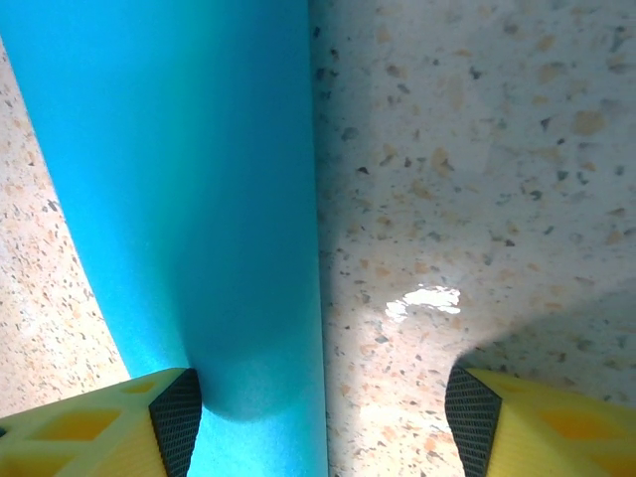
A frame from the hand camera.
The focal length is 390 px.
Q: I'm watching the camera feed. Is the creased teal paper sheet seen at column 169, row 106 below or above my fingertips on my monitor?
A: Above
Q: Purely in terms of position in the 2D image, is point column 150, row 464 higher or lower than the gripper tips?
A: Lower
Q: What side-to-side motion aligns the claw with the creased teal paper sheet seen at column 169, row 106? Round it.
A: Left: 3 cm
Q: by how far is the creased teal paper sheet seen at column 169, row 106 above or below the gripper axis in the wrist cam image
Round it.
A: Up: 6 cm
